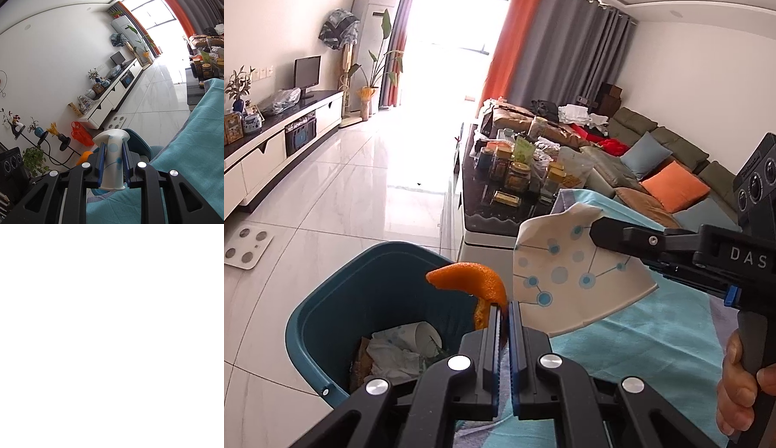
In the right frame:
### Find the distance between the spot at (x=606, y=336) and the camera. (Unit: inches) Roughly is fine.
Estimated at 9 inches.

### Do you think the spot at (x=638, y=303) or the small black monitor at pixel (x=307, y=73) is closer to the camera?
Pretty sure it's the spot at (x=638, y=303).

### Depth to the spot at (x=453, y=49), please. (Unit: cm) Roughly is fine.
The depth is 292 centimetres.

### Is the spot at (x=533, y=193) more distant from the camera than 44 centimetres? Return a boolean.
True

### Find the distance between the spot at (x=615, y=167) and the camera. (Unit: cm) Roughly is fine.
The depth is 196 centimetres.

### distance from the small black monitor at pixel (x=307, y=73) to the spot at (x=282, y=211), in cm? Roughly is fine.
Estimated: 140 centimetres.

